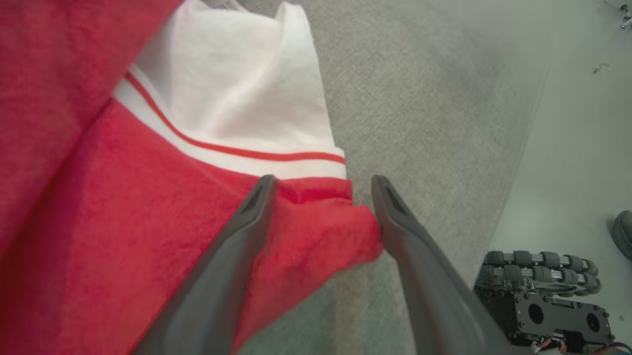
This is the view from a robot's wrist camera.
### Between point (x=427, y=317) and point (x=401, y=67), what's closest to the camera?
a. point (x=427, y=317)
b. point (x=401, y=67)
a.

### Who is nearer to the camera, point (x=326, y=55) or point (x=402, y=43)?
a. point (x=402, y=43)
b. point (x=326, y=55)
b.

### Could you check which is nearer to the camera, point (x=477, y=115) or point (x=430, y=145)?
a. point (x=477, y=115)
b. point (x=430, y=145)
b.

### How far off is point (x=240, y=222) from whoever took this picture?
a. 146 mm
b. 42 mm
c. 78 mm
c.

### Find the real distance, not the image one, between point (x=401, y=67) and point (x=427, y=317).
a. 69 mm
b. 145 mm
b.

